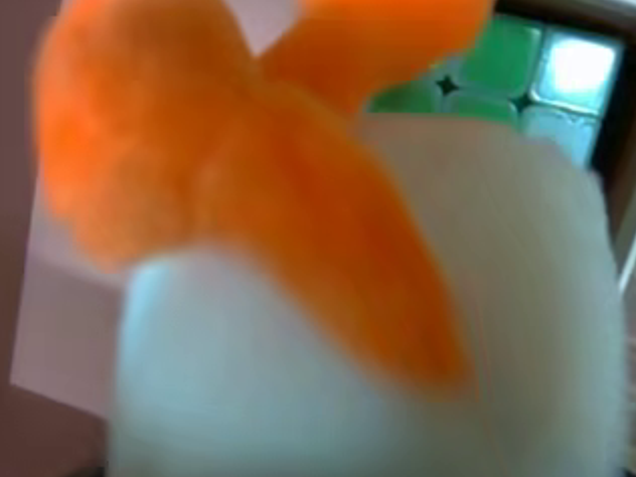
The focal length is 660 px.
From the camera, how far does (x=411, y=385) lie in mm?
67

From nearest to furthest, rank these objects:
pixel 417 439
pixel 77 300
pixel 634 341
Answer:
pixel 417 439 < pixel 634 341 < pixel 77 300

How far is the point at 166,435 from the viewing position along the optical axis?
2.77 inches

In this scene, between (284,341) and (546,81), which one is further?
(546,81)

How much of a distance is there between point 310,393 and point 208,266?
0.69 inches

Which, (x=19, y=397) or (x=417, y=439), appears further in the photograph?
(x=19, y=397)

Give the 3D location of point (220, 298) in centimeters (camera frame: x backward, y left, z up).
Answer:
(-7.1, 1.0, -0.7)

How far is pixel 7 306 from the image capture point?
265 mm

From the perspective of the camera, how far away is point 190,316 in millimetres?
71

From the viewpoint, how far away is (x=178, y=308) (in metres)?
0.072

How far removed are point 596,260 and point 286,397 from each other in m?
0.039

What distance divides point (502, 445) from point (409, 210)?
0.027 metres

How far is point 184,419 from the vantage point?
7.0 centimetres

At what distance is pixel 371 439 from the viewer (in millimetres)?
68

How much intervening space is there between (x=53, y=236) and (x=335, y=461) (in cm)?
22.2

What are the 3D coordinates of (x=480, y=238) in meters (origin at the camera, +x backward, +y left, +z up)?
(-0.072, -0.018, 0.000)

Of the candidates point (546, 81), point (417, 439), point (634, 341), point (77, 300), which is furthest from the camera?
point (77, 300)

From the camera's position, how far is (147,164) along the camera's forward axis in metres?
0.074

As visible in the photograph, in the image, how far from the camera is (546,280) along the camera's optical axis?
0.072 m

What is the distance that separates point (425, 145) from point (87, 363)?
0.231 meters

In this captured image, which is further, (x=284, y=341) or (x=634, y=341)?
(x=634, y=341)

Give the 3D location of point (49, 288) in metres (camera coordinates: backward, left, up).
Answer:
(-0.267, 0.108, -0.020)
